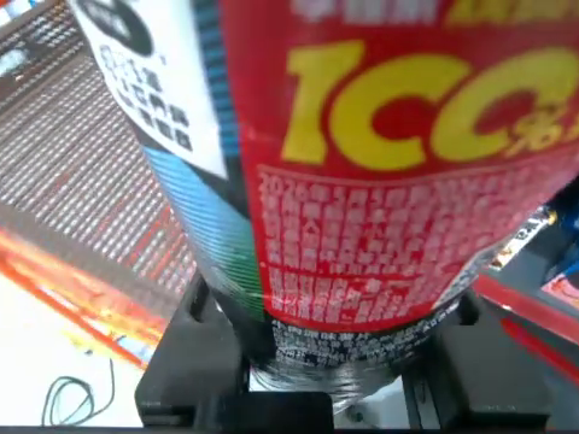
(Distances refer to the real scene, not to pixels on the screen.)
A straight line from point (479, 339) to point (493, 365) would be 0.6 centimetres long.
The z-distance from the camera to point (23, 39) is 53.3 centimetres.
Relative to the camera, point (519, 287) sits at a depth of 73.8 centimetres.
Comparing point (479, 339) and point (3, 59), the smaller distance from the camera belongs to point (479, 339).
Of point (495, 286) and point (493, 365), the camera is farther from point (495, 286).
